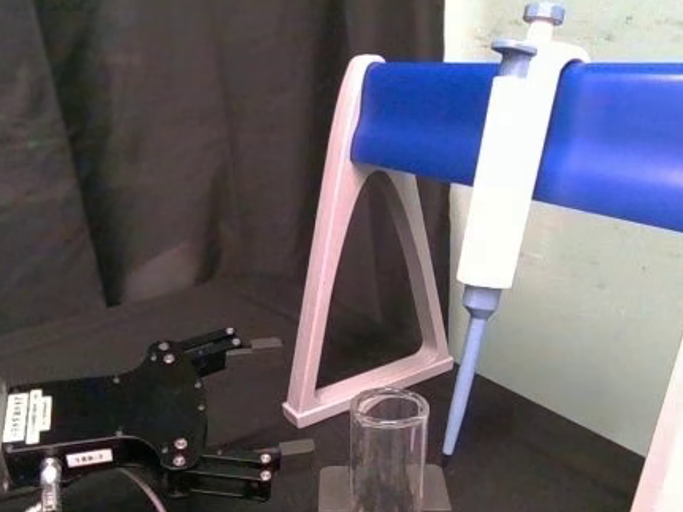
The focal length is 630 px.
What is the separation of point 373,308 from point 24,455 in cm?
69.7

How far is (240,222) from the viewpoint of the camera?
804mm

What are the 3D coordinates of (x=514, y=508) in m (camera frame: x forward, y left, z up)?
(0.410, -0.116, -0.169)

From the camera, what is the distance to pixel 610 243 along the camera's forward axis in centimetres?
75.1

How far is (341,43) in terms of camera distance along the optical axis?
804 millimetres

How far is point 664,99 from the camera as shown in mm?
272

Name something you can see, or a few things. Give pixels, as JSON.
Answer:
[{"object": "test tube", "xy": [387, 506]}]

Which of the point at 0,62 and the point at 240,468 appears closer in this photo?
the point at 240,468

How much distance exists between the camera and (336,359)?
1.988 feet

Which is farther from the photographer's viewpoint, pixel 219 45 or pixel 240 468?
pixel 219 45

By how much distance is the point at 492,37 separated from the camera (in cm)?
82.0

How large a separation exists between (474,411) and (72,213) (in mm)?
479

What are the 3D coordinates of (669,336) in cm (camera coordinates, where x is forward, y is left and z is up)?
(71.8, -37.9, -9.4)

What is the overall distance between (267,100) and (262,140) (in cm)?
4.8

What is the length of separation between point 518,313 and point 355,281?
9.53 inches

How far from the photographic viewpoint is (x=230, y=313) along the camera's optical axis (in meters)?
0.710

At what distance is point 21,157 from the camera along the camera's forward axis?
0.643 m

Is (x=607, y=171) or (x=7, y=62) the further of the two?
(x=7, y=62)
